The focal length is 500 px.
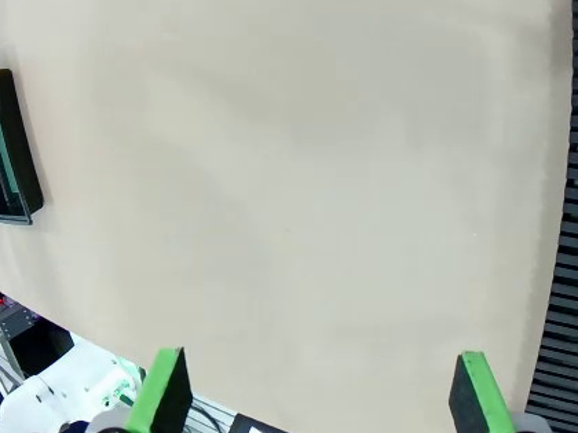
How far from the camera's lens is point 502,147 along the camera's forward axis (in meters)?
0.224

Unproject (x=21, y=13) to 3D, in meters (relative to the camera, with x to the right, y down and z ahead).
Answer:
(-0.280, -0.211, 0.428)

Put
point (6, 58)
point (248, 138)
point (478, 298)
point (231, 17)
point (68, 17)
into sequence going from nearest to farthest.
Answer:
point (478, 298), point (231, 17), point (248, 138), point (68, 17), point (6, 58)

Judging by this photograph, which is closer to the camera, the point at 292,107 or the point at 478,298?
the point at 478,298

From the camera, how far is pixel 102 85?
38.6 centimetres

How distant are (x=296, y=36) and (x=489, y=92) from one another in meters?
0.113

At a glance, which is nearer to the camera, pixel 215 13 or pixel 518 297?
pixel 518 297

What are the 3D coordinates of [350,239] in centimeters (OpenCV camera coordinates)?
(3.7, 1.4, 29.9)

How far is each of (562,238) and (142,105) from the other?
1.000ft

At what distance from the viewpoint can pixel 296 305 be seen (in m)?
0.346

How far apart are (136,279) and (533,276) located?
35.9 centimetres

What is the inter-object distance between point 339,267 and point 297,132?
89 mm

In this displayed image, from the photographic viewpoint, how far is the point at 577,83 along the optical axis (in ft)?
0.566

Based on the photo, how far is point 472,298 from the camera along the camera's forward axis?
0.263 meters

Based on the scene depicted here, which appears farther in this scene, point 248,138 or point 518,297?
point 248,138

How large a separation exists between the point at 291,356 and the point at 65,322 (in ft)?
1.351

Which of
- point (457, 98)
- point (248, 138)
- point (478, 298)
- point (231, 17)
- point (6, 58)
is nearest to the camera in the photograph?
point (457, 98)

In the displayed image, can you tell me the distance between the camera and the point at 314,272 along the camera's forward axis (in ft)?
1.068

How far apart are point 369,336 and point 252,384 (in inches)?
5.77

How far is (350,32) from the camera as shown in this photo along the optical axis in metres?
0.248

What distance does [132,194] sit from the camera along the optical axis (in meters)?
0.415

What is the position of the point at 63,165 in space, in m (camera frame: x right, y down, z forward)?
(-0.233, -0.053, 0.472)

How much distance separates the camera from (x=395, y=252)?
28.2 cm
